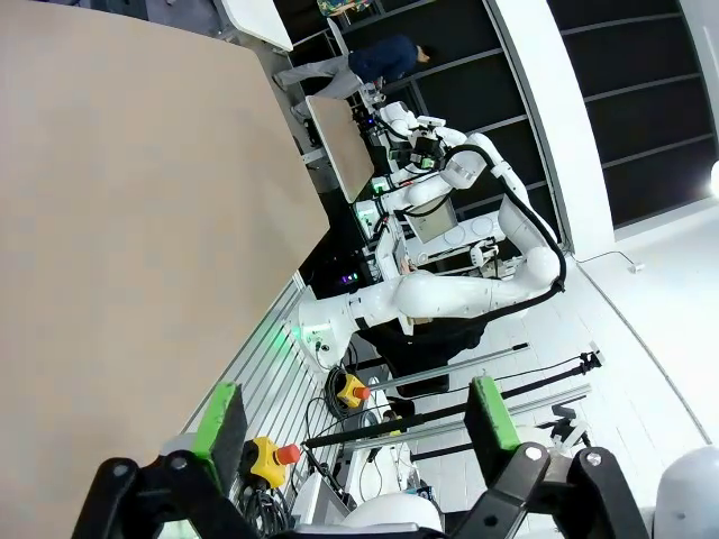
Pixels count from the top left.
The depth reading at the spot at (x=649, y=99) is eleven feet.
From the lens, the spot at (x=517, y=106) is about thirteen feet away.
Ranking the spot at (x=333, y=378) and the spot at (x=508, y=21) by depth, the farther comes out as the spot at (x=508, y=21).
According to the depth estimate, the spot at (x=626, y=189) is thirteen feet from the camera.
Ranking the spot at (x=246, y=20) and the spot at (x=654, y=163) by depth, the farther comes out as the spot at (x=654, y=163).
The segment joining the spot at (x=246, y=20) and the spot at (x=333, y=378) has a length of four feet.
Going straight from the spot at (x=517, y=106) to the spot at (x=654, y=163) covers six feet.
